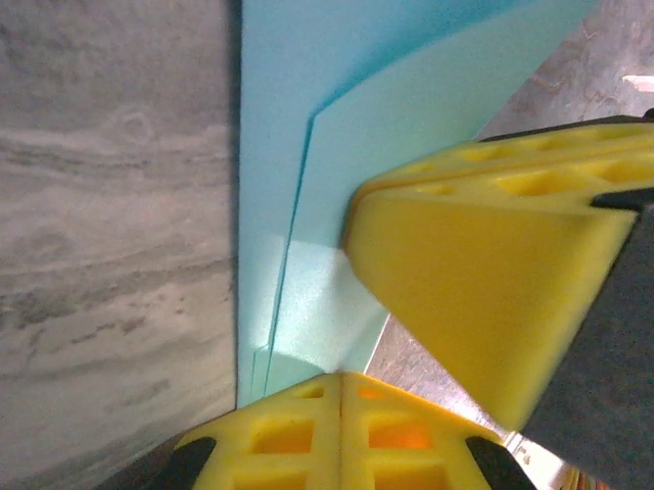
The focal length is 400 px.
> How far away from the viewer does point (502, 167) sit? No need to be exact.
7 cm
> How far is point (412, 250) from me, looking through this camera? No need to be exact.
6 cm
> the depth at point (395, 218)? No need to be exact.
6 cm
